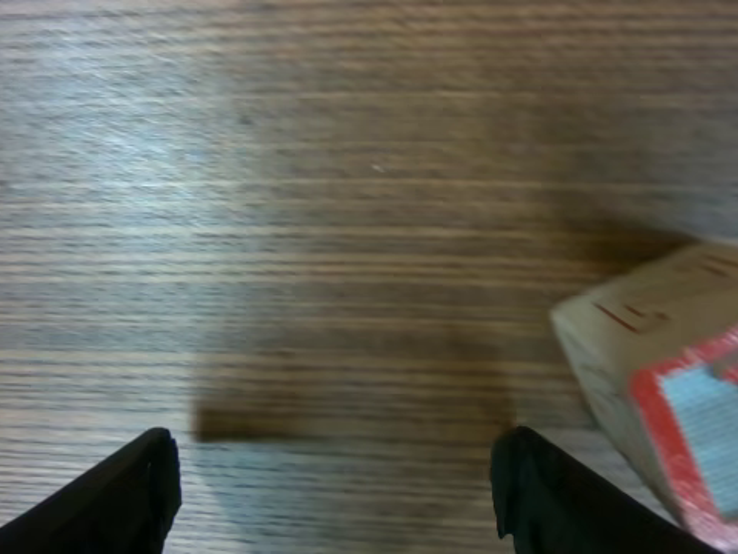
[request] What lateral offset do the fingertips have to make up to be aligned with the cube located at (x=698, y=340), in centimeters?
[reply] 4.4 cm right, approximately.
